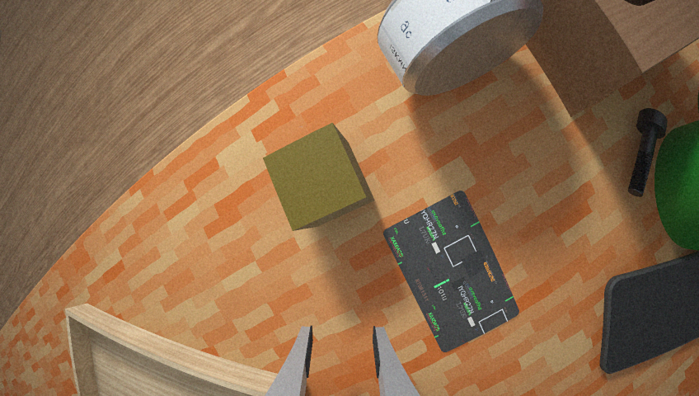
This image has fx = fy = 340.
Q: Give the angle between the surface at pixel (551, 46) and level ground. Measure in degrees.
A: around 90°
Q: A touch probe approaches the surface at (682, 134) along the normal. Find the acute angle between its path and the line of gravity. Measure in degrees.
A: around 90°
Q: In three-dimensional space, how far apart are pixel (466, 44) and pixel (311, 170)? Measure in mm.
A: around 90 millimetres
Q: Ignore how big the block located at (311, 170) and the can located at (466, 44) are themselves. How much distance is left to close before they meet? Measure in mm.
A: around 39 millimetres
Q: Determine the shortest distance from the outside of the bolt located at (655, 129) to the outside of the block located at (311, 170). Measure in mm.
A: around 165 millimetres
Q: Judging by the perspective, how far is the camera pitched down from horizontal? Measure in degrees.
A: around 81°
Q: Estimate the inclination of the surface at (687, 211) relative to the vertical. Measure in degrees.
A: around 0°
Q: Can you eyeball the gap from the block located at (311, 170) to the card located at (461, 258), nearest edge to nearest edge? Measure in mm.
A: around 18 millimetres
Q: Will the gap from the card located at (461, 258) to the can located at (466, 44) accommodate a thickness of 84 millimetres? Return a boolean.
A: false
